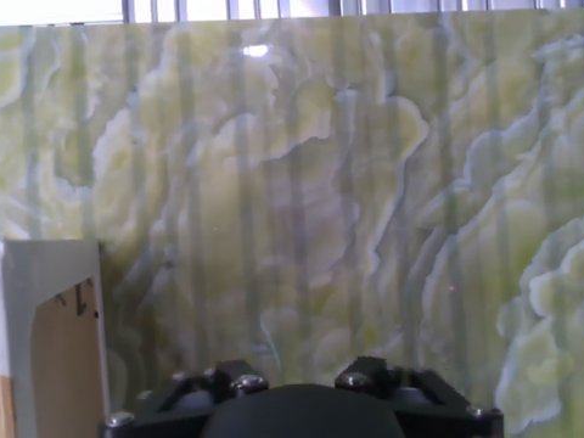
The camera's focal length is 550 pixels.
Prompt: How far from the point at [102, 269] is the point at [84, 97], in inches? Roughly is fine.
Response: Approximately 5 in.

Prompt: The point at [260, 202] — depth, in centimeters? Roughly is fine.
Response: 43 cm or so.

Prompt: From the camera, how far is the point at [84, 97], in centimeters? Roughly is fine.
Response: The camera is 43 cm from the point at [84, 97].

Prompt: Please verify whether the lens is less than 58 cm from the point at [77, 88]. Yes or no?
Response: Yes

